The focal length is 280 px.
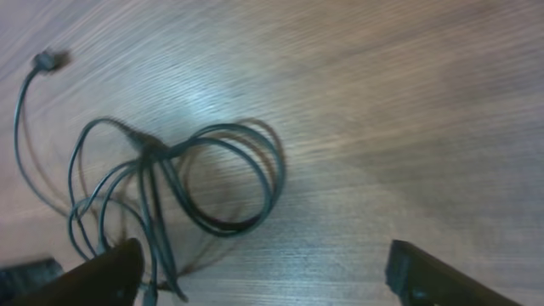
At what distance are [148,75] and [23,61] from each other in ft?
0.51

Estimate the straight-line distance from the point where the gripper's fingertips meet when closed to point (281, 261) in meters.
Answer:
0.11

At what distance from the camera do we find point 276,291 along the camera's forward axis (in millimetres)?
203

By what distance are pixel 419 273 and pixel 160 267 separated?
234 millimetres

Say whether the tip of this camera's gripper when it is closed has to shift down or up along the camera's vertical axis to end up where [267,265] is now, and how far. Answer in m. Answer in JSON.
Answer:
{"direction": "down", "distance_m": 0.048}

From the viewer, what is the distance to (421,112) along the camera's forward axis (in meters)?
0.14

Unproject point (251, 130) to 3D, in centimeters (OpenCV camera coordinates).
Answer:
(-1.2, -1.4, 18.0)

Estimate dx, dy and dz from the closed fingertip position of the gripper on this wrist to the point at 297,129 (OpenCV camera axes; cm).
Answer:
(1.7, -4.8, 7.3)

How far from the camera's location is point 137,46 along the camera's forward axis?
201 millimetres

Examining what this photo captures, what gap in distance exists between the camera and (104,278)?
72mm

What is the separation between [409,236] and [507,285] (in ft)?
0.17

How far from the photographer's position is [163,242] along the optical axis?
239 mm

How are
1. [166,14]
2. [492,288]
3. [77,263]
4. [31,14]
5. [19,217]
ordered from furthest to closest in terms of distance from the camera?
1. [19,217]
2. [77,263]
3. [31,14]
4. [166,14]
5. [492,288]

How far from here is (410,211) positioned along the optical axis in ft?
0.50

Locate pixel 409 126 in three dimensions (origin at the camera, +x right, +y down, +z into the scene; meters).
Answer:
(0.073, -0.013, 0.144)

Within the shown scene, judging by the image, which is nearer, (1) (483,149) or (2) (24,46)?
(1) (483,149)

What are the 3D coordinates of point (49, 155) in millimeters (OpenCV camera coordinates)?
(-224, 4, 278)

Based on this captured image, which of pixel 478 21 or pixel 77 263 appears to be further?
pixel 77 263

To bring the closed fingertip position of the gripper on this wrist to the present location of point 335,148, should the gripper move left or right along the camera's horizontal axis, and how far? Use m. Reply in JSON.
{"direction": "right", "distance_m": 0.039}

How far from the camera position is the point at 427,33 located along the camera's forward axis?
0.431 ft

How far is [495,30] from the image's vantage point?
0.12m

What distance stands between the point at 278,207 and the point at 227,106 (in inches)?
2.98

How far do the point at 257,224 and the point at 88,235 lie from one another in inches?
7.94

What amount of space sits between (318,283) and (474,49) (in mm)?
162

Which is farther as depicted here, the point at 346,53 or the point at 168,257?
the point at 168,257

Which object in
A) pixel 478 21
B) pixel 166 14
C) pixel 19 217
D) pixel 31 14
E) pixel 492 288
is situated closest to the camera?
pixel 478 21

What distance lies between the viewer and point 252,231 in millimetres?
199
